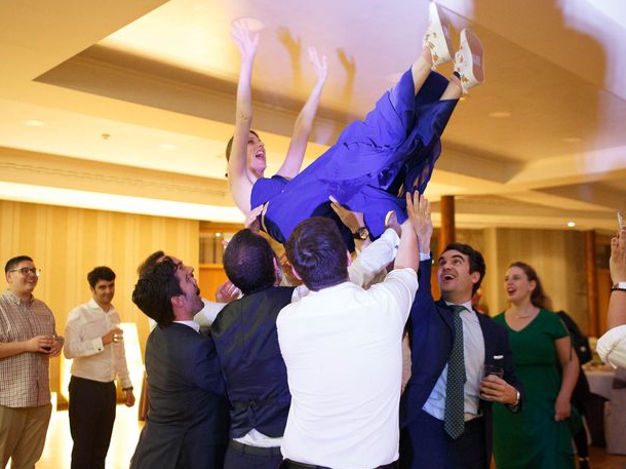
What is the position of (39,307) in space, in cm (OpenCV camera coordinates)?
(-175, 47, 467)

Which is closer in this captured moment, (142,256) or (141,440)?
(141,440)

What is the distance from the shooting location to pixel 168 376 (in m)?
2.61

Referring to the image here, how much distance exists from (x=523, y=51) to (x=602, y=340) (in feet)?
10.7

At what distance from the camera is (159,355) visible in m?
2.66

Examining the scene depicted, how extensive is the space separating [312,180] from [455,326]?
32.7 inches

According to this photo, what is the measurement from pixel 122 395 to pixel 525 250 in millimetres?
8322

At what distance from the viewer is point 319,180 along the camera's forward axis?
2.62 meters

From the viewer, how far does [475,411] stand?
2.88 metres

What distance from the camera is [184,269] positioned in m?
2.76

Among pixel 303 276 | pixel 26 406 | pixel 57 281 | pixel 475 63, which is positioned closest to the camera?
pixel 303 276

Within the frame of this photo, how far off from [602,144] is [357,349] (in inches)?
276

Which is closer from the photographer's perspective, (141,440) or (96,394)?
(141,440)

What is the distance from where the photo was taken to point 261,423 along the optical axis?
2.40 metres

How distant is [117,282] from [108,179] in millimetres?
2550

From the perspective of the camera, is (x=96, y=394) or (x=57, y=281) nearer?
(x=96, y=394)

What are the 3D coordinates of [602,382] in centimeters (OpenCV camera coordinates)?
(285, 145, 715)

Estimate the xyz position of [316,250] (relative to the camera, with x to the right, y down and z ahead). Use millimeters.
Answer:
(10, 46, 2020)

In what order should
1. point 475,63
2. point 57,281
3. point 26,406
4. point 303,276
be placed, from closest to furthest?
point 303,276 < point 475,63 < point 26,406 < point 57,281

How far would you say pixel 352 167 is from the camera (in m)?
2.56

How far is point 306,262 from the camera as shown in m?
2.02

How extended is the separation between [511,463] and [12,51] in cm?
373

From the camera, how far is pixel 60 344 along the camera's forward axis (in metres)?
4.50
